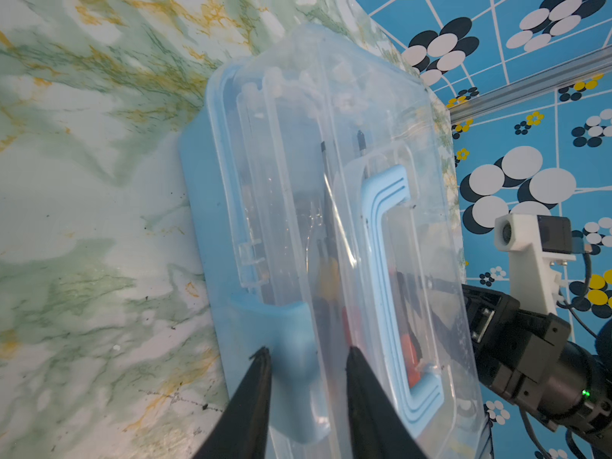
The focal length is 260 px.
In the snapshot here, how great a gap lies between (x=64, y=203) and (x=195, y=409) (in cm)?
14.1

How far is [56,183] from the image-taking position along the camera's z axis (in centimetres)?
13.5

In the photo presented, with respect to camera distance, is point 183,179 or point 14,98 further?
point 183,179

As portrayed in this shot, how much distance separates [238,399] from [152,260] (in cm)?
12.4

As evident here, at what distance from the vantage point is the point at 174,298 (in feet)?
0.565

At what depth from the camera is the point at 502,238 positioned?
0.246 m

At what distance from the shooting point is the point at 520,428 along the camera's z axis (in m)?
0.594

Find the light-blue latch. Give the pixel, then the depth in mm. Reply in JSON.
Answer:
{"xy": [290, 330], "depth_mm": 96}

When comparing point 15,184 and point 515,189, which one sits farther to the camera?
point 515,189

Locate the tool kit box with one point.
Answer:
[322,159]

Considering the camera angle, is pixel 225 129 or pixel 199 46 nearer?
pixel 225 129

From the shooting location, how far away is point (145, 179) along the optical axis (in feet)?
0.537

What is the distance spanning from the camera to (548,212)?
1.880 feet

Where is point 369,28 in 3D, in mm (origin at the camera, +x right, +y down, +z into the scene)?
(101, -301, 392)

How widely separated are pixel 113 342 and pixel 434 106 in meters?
0.688

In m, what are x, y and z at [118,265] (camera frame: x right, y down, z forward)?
(-0.109, 0.019, 0.152)

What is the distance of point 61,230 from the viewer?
0.136 meters

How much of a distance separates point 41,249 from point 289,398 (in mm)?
139

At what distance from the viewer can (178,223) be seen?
0.177m
